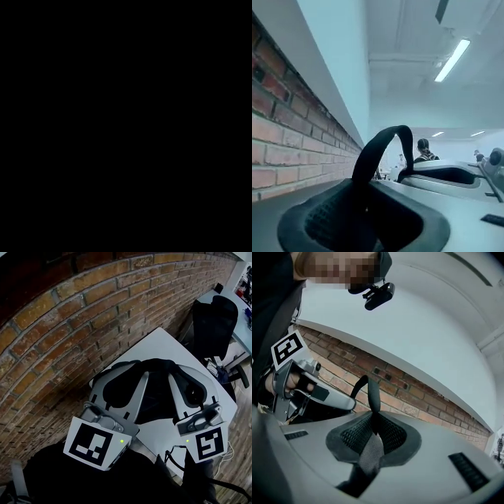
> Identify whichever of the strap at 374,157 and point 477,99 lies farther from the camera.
Point 477,99
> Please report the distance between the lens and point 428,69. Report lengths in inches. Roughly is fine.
103 inches
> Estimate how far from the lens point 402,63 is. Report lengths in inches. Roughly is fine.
85 inches
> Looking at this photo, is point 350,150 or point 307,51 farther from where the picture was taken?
Point 350,150
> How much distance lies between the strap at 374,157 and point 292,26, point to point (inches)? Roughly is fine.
10 inches
